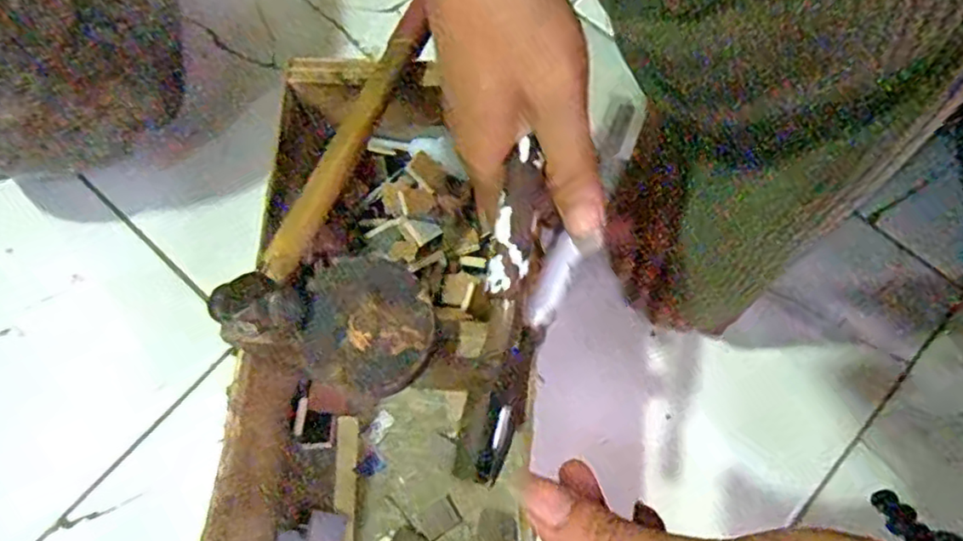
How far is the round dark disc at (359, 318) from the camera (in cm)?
30.0
